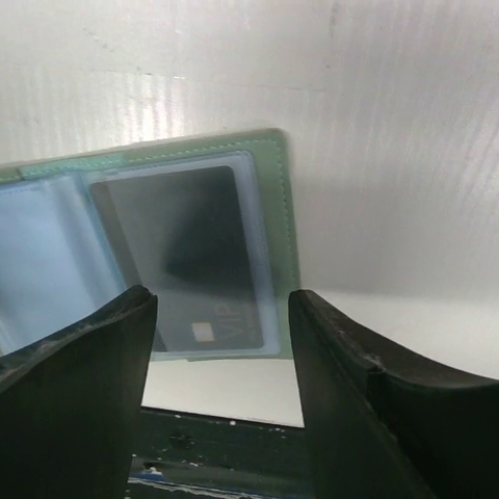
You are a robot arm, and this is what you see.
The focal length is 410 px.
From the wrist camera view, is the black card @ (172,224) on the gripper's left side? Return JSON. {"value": true}
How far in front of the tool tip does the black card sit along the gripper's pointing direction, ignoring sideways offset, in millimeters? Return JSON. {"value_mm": 28}
